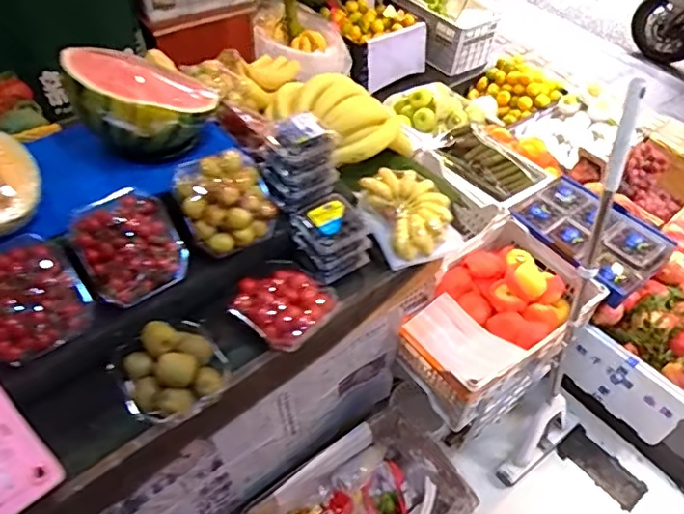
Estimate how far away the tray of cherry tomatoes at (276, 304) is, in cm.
88.8
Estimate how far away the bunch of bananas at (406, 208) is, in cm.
104.3
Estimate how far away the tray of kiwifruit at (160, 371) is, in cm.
81.1
